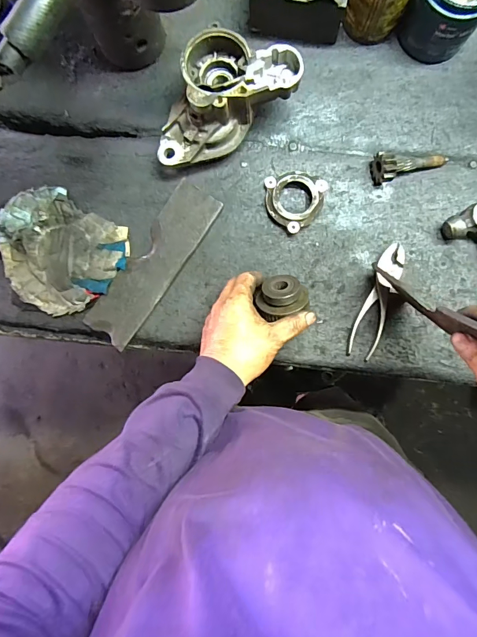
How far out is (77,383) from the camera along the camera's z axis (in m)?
1.389

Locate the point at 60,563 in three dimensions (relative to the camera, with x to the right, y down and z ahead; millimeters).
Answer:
(-128, 174, 313)

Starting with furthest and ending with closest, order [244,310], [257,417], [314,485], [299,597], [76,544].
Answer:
[244,310]
[257,417]
[76,544]
[314,485]
[299,597]

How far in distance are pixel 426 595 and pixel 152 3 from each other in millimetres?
512

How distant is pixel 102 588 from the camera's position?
1.058 ft

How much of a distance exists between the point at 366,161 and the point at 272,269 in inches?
7.64

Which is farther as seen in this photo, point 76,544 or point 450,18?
point 450,18

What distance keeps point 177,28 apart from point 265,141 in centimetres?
20.4

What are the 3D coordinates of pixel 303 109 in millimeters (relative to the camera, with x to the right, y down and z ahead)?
(90, -287, 500)

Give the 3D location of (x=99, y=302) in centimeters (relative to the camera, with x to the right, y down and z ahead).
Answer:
(-17.9, -2.4, 51.8)

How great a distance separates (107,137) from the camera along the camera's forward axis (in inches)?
20.74

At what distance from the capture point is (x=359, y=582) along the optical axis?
224mm

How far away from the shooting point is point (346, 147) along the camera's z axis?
0.500 metres

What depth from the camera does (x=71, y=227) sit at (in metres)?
0.520

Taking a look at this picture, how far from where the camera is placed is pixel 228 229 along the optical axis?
0.516m

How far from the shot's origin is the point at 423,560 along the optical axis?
23.3 cm

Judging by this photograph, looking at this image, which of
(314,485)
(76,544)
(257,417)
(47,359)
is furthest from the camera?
(47,359)

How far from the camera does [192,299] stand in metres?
0.526

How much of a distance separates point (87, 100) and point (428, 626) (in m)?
0.631

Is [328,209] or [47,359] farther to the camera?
[47,359]

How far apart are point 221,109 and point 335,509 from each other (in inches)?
16.05

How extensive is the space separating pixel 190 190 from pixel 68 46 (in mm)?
275

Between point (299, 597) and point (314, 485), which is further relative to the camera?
point (314, 485)
